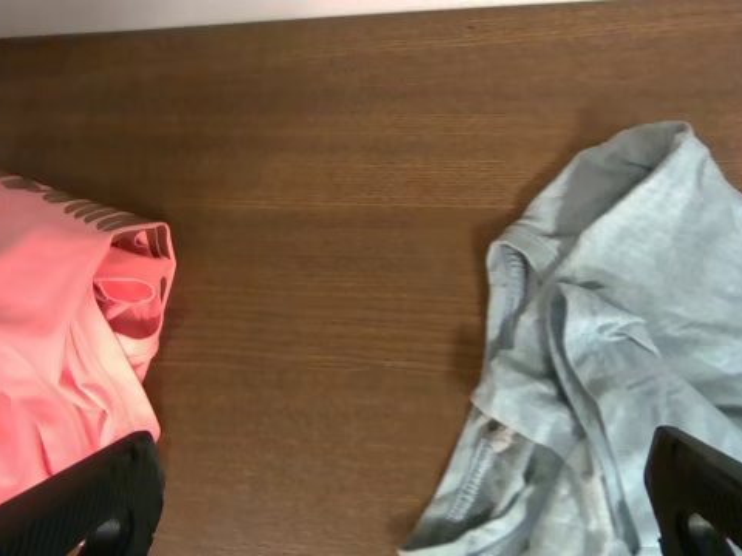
Q1. From the wrist camera view, is the pale blue-green soft cloth T-shirt near <673, 322> on the gripper's left side? (yes/no)
A1. No

Q2. Is the salmon-pink garment near <44, 267> left or right of the gripper, and by how much? Give it in inches.
A2. 8.3 in left

Q3. How far is the salmon-pink garment near <44, 267> from me, looking through this camera? Give it in inches.
A3. ~11.3 in

Q4. How far in front of the tool tip does the pale blue-green soft cloth T-shirt near <673, 322> sit along the approach axis, ignoring sideways offset? Give it in inches.
A4. ~6.8 in

